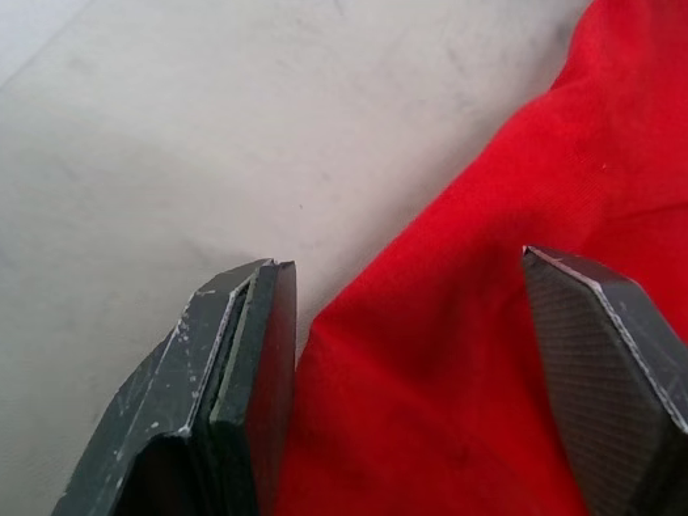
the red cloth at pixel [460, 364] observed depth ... 0.093 m
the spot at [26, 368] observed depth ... 0.090 m
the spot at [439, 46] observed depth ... 0.134 m
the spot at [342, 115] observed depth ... 0.122 m
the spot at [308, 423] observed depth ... 0.082 m
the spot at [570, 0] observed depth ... 0.148 m
